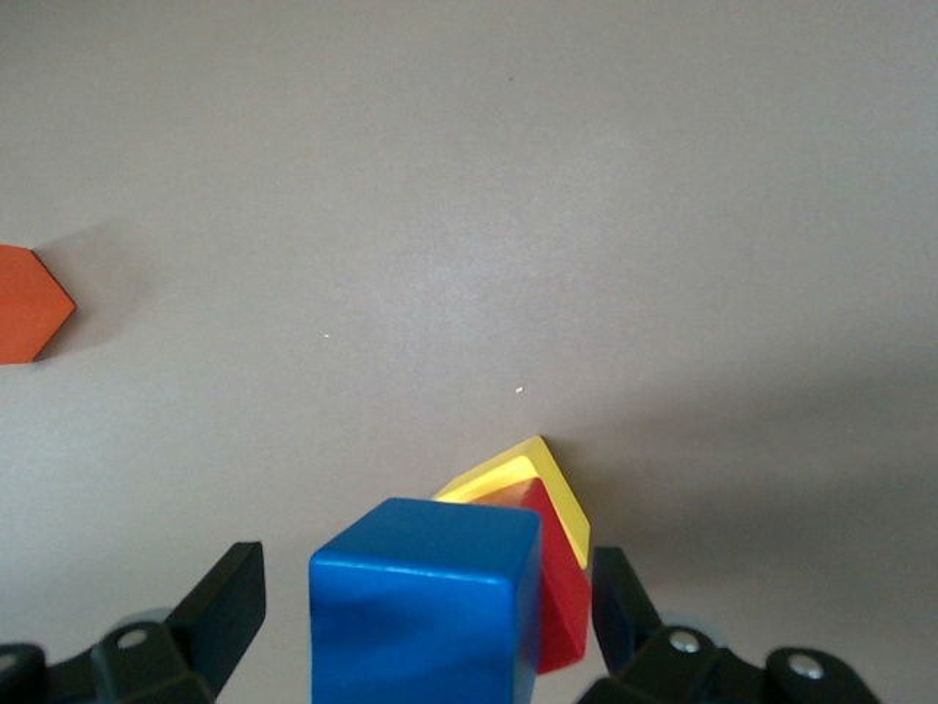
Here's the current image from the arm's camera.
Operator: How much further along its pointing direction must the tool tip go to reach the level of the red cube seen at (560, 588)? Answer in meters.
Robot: 0.006 m
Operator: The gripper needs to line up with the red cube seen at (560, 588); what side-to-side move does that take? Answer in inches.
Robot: 1.5 in to the right
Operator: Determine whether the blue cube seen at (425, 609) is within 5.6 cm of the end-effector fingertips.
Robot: yes
